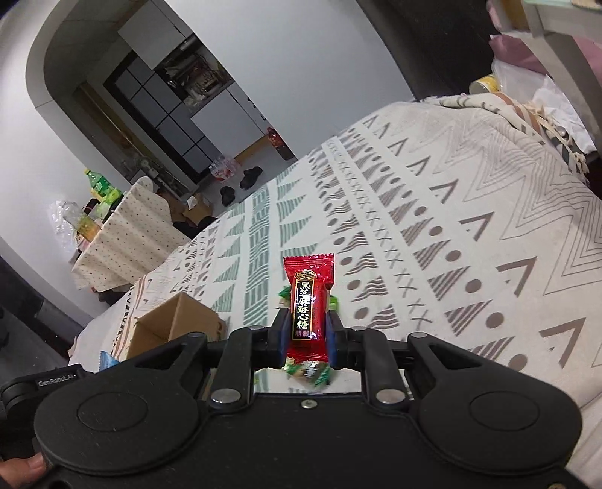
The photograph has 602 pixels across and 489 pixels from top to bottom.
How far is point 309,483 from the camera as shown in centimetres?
3.4

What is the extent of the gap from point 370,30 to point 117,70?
9.955 feet

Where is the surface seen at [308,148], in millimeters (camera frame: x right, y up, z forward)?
(-2, 599, 1625)

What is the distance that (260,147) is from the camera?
8.934 feet

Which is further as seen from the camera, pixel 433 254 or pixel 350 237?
pixel 350 237

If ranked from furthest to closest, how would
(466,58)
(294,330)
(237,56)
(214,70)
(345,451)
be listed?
(214,70) → (237,56) → (466,58) → (294,330) → (345,451)

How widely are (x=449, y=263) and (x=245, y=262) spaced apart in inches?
15.59

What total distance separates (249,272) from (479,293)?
0.401 m

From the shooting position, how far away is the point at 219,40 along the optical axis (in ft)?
3.718

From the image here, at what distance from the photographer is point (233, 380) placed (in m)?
0.063

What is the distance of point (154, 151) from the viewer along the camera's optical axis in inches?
120.32

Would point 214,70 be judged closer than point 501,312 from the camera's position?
No

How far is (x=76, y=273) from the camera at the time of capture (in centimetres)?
92.5

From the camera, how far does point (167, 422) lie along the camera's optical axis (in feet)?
0.141

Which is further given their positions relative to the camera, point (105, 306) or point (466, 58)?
point (105, 306)

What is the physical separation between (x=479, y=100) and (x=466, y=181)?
0.490 feet

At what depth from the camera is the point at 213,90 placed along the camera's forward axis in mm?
2430

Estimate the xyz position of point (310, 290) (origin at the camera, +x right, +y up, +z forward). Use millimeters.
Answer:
(1, -22, 140)

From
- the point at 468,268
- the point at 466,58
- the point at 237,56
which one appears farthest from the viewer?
the point at 237,56

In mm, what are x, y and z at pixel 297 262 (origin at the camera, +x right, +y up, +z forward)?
(-7, -9, 157)

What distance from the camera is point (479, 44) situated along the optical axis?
421mm

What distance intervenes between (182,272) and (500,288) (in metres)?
0.757

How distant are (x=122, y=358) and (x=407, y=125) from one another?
3.034 ft
